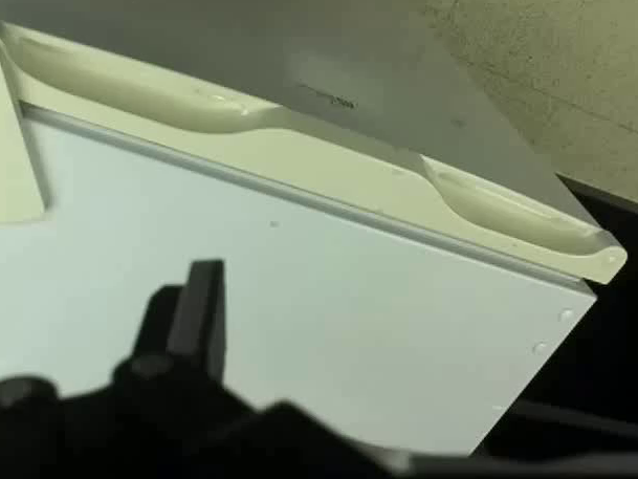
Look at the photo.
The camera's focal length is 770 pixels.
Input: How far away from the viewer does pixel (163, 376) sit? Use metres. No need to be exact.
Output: 0.11
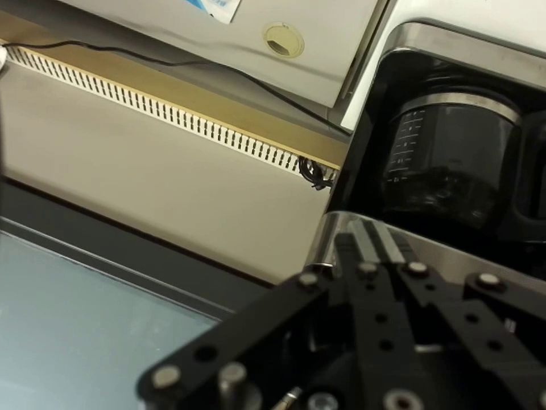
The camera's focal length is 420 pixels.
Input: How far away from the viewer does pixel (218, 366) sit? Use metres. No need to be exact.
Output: 0.09
